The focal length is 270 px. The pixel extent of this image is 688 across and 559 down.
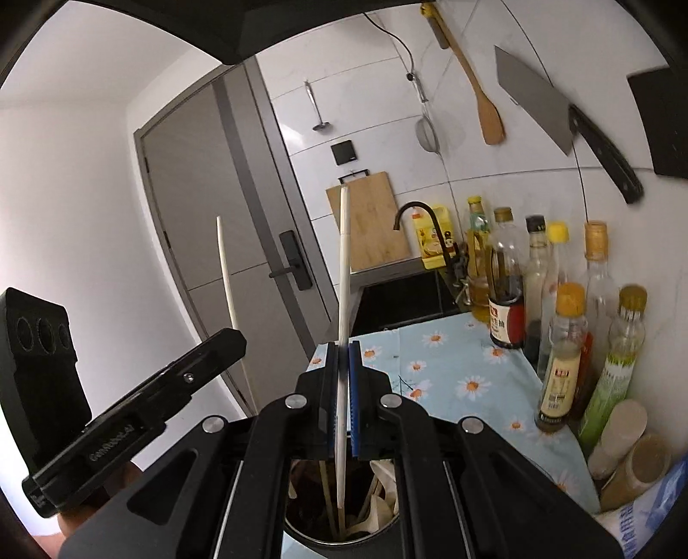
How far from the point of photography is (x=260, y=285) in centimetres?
126.3

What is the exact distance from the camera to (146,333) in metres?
1.125

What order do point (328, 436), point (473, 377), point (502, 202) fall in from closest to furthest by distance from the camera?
1. point (328, 436)
2. point (473, 377)
3. point (502, 202)

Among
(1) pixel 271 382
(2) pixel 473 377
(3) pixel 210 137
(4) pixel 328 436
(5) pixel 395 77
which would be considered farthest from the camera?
(1) pixel 271 382

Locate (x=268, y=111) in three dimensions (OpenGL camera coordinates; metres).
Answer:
(-0.322, 0.768, -0.953)

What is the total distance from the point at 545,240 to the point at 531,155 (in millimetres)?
142

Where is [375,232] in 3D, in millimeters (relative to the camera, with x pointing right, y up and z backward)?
(137, 208, -1039)

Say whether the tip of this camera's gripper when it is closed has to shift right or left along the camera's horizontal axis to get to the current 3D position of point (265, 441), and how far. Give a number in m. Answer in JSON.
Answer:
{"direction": "left", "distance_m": 0.021}

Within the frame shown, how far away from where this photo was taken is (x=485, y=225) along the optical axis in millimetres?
476

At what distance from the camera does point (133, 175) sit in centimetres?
112.9

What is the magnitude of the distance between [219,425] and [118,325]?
1.415 metres

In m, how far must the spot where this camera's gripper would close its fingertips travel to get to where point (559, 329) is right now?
0.238

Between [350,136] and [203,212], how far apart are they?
808 millimetres

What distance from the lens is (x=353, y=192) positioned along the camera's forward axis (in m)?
1.003

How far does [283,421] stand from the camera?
0.226 ft

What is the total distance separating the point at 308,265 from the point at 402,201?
494mm

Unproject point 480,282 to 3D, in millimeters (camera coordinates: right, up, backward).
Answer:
(295, 5, -508)

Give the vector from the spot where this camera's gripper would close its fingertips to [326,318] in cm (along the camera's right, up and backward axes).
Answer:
(-7.3, -12.6, -112.7)

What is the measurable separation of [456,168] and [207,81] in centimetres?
126.4

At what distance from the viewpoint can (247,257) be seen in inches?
48.18

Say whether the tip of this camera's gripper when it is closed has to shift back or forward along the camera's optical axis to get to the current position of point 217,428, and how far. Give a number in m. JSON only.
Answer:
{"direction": "back", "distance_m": 0.066}

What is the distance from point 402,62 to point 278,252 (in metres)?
1.021

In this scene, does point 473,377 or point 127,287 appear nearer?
point 473,377

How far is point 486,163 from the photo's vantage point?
19.77 inches

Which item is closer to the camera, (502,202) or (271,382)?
(502,202)

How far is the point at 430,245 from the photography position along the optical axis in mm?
966

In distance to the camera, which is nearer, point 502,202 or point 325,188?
point 502,202
